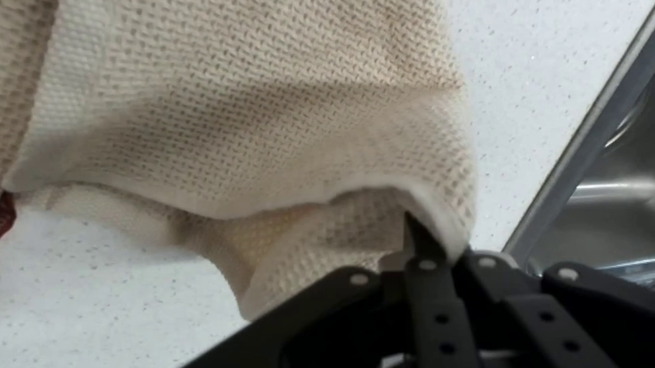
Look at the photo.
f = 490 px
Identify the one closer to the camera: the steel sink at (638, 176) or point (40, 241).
point (40, 241)
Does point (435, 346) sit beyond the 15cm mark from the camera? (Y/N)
N
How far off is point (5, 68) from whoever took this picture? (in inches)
7.7in
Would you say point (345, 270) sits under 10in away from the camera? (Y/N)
Y
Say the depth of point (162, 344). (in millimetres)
348mm
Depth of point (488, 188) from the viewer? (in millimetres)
369mm
